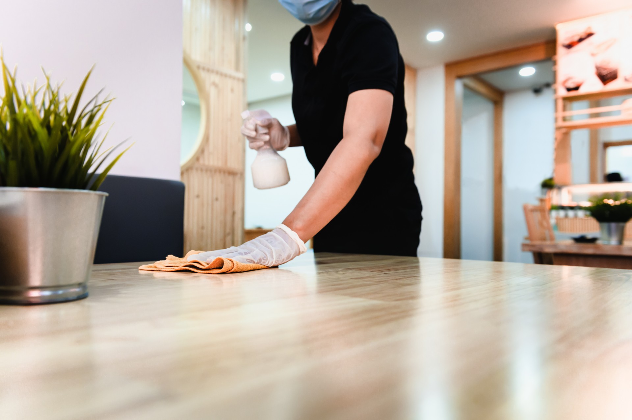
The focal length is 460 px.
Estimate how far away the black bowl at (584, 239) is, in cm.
252.0
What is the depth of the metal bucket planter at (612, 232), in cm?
247.5
